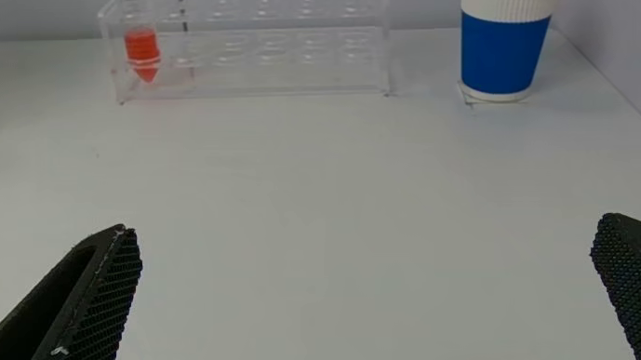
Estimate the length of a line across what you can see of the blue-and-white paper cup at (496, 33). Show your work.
Real size ≈ 6.3 cm
Opposite edges: (461, 33), (545, 33)
Size in the image = 545 - 461 = 84 px
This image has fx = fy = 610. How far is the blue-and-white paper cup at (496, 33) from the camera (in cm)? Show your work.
Depth = focal length × real size / size in the image = 610 × 6.3 / 84 = 45.8 cm
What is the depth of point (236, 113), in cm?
50.0
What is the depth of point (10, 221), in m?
0.383
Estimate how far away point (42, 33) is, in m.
0.672
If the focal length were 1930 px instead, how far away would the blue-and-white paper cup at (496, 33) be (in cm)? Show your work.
Depth = focal length × real size / size in the image = 1930 × 6.3 / 84 = 144.8 cm
